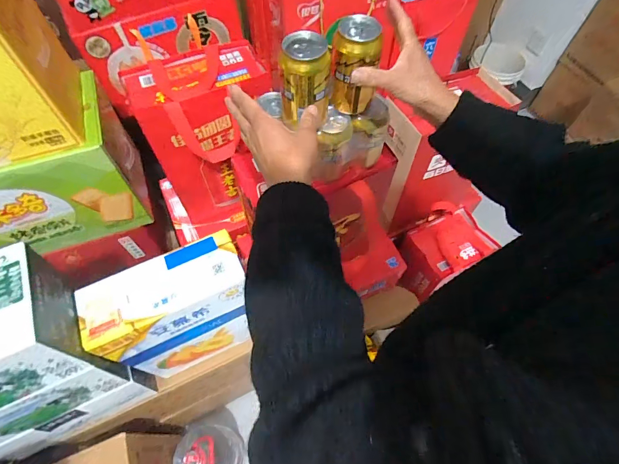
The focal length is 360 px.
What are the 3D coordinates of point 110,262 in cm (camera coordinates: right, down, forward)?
(-53.5, 8.1, 95.6)

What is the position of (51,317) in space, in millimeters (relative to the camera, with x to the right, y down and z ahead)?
(-362, 120, 500)

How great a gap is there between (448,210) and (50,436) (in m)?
1.152

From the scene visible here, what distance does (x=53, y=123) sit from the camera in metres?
0.613

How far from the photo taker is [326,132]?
20.40 inches

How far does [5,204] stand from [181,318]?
437 mm

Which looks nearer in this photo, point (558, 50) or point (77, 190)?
point (77, 190)

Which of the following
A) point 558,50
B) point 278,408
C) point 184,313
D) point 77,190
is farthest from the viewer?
point 558,50

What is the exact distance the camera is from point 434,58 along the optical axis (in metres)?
0.987

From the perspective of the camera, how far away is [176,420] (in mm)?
1091

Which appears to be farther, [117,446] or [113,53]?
[113,53]

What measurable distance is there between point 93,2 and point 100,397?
0.853m

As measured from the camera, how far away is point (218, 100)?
0.735 m

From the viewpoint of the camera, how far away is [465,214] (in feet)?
3.762

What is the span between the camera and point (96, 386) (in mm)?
623

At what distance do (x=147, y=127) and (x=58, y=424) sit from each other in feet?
1.971

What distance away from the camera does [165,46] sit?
3.136 feet

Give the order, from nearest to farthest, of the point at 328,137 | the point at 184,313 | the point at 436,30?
the point at 328,137, the point at 184,313, the point at 436,30

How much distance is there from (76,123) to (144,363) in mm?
474

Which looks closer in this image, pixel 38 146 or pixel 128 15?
pixel 38 146

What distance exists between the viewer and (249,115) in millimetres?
381

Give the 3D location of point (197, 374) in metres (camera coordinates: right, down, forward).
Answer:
(-0.266, 0.340, 0.848)

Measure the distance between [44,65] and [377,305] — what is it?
36.83 inches
